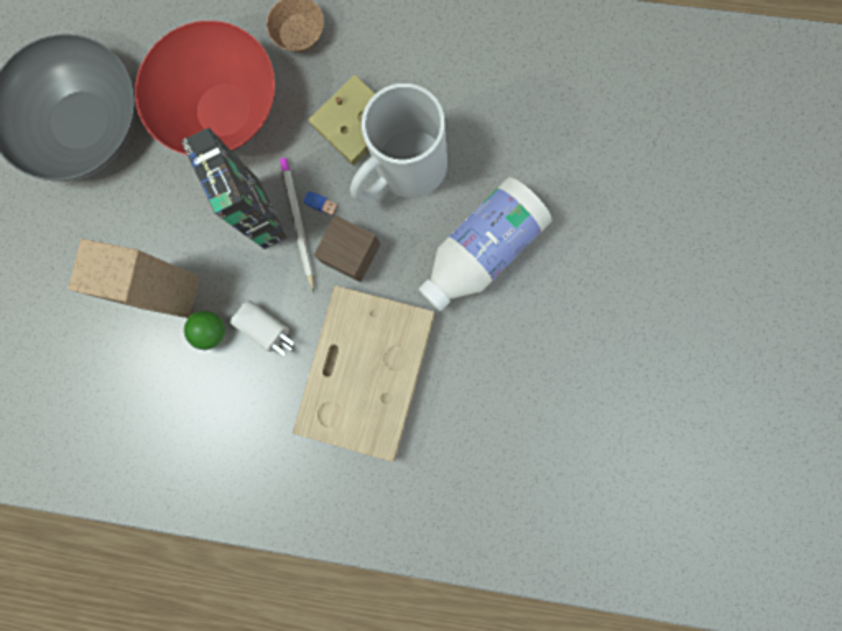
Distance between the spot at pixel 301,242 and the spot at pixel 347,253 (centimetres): 6.7 cm
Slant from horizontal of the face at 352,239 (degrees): 0 deg
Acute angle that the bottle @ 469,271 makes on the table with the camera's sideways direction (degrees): 45 deg
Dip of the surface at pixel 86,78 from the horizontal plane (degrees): 23 deg
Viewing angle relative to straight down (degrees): 7 deg
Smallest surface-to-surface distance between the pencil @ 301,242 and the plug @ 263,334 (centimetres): 4.4 cm
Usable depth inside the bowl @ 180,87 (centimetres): 5.6 cm
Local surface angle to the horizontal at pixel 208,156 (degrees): 0 deg
